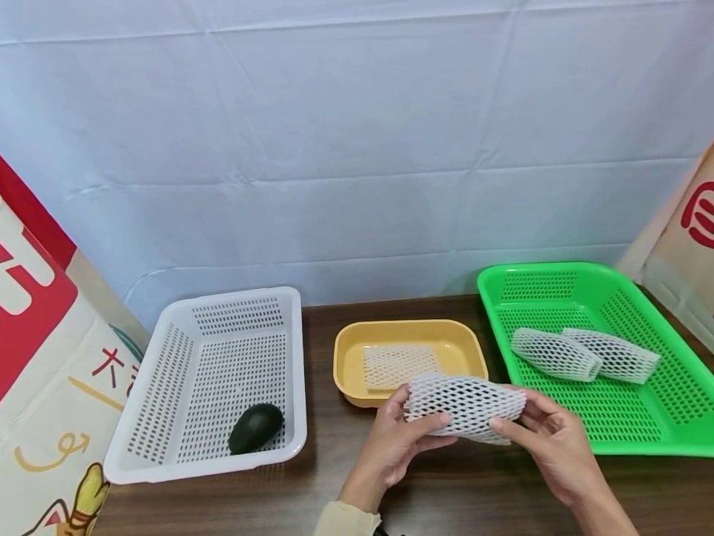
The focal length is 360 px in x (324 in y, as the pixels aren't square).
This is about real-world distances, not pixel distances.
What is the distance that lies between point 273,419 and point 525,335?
1.498 feet

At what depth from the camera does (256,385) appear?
2.139 ft

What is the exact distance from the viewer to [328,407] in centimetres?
61.7

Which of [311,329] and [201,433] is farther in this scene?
[311,329]

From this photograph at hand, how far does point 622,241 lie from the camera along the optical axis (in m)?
0.710

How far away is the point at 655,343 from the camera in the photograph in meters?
0.586

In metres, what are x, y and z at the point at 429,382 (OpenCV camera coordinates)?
(0.086, 0.152, 0.427)

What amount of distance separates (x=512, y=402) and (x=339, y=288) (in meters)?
0.428

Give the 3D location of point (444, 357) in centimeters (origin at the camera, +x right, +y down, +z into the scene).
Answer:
(15.8, 18.0, 65.2)

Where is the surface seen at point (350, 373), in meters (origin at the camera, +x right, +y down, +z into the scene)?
(-0.012, 0.213, 0.643)

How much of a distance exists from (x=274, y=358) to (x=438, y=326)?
0.322 meters

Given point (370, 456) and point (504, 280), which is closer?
point (370, 456)

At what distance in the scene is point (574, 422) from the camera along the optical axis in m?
0.389

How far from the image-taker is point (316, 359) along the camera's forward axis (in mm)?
685

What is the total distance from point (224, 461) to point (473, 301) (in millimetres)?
570

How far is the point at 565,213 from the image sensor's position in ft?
2.123

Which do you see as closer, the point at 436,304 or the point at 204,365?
the point at 204,365

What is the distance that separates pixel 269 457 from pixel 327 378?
0.210 meters

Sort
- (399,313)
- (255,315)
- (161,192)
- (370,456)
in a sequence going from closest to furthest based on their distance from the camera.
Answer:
(370,456) < (161,192) < (255,315) < (399,313)

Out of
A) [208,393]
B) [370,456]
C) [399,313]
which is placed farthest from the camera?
[399,313]

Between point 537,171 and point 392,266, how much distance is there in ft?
1.006

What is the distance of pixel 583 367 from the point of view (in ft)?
1.840

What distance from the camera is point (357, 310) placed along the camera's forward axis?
83.0 centimetres
